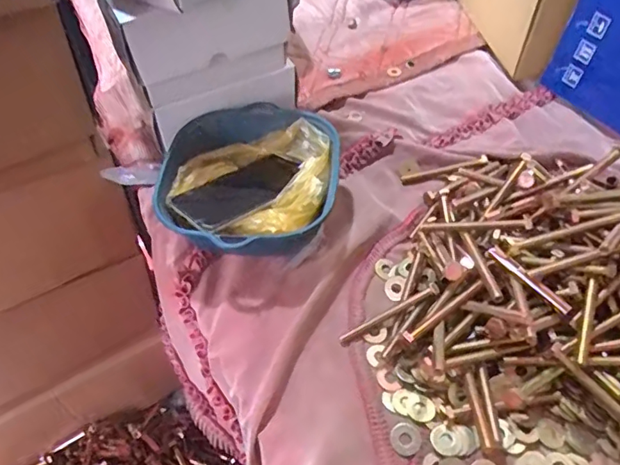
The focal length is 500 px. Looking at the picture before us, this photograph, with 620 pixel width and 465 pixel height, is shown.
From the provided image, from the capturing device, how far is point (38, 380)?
0.663 m

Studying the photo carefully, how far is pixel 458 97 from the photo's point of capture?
71.5cm

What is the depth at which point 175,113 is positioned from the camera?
1.849ft

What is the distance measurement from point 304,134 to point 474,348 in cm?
28.8

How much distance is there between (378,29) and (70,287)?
24.16 inches

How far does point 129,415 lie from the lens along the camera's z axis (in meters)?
0.852

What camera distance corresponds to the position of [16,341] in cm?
59.7

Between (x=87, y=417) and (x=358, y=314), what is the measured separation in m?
0.547

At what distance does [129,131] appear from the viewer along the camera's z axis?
62.9 centimetres

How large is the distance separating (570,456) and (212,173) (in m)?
0.426

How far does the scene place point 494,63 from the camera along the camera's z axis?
0.758 meters

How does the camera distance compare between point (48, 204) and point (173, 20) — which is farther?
point (48, 204)

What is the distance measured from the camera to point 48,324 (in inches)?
24.40

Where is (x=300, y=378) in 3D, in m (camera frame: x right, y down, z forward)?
(-0.010, 0.134, 0.466)

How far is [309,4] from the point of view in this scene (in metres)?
0.880

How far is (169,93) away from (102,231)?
0.611 feet

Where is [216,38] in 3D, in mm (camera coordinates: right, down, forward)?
(-95, -198, 509)

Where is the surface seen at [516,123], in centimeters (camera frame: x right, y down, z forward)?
(27.5, -14.5, 69.7)

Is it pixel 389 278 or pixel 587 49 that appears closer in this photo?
pixel 389 278

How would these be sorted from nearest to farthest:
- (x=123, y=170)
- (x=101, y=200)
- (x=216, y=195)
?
(x=123, y=170) → (x=101, y=200) → (x=216, y=195)

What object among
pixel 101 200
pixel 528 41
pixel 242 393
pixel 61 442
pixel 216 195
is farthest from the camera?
pixel 61 442

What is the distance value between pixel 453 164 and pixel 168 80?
0.342m

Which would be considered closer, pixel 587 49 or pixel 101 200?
pixel 101 200
